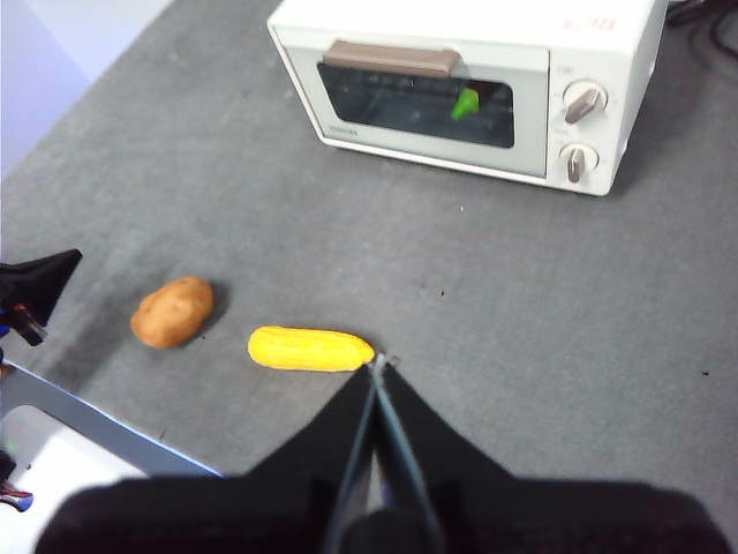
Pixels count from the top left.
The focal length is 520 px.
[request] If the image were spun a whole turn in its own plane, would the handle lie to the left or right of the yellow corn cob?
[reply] Right.
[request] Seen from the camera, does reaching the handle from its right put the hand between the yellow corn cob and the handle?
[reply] No.
